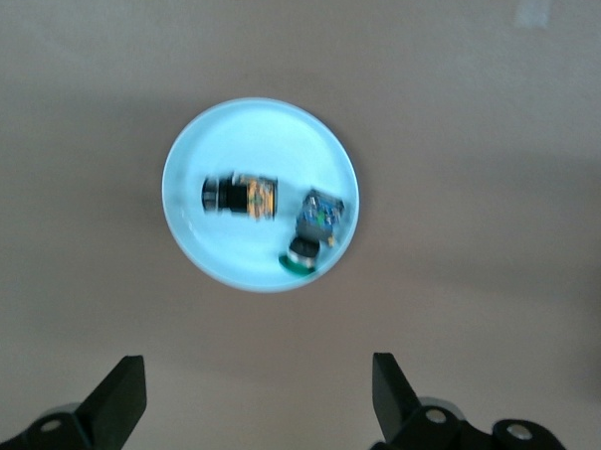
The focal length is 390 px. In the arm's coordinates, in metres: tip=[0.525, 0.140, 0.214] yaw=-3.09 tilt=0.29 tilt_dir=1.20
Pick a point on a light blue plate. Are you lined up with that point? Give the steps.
Light blue plate: pixel (268, 137)
Where the gripper would land: (301, 208)
Gap right in the picture ≈ -0.031 m
Gap up in the picture ≈ 0.060 m
Picture right, in the arm's axes = (cos(yaw), sin(yaw)) = (cos(-3.09), sin(-3.09)) = (-0.999, -0.052)
Picture up, in the arm's axes = (-sin(yaw), cos(yaw)) = (0.052, -0.999)
Move = gap right · picture right + gap up · picture up = -0.031 · (-0.999, -0.052) + 0.060 · (0.052, -0.999) = (0.034, -0.058) m
Goal = tip + move = (0.525, 0.140) + (0.034, -0.058) = (0.559, 0.082) m
Length of the move = √(0.034² + (-0.058)²) = 0.067 m
Lined up (within 0.02 m)? 0.067 ≥ 0.02, so no
